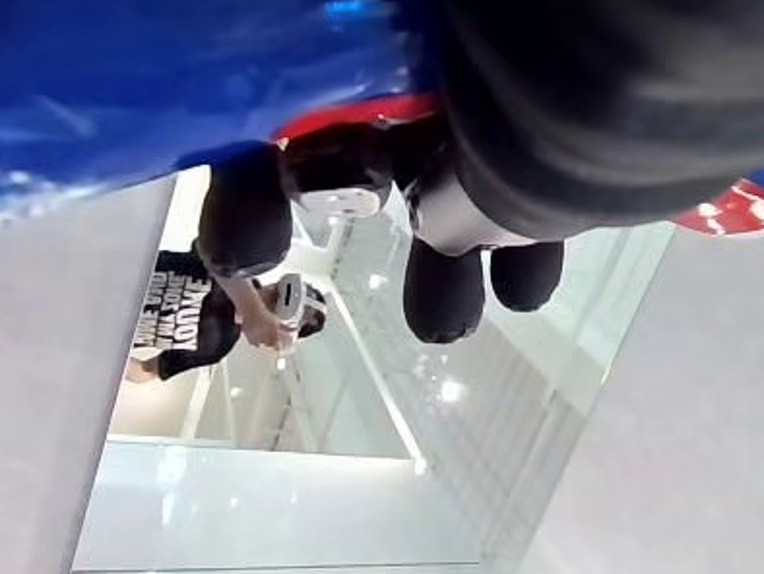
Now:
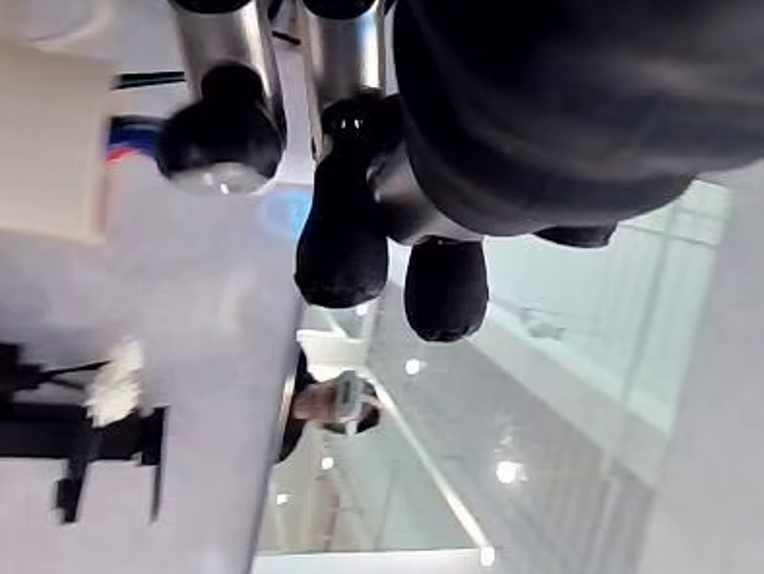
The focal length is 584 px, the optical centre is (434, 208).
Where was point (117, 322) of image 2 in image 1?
out of view
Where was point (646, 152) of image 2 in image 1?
on the gripper
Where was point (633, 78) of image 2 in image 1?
on the gripper
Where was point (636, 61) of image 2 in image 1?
on the gripper
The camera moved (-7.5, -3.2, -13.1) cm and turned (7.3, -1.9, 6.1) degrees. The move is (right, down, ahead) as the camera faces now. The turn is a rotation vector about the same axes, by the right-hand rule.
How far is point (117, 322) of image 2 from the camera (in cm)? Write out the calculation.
In image 1: out of view, so can't triangulate
Depth by eye ≈ 55.4 cm
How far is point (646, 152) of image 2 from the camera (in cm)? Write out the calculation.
In image 1: it moves with the camera, so can't triangulate
Depth by eye ≈ 6.3 cm
